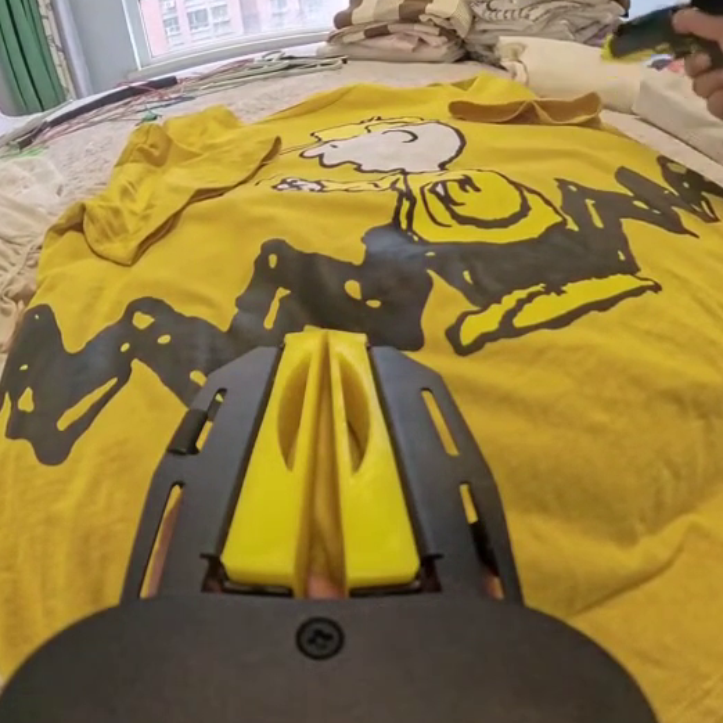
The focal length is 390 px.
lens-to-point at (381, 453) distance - 8.4cm
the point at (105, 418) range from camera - 13.8cm
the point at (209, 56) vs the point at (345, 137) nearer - the point at (345, 137)
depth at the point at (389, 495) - 7.6cm
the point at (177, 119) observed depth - 39.8cm
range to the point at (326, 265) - 19.6cm
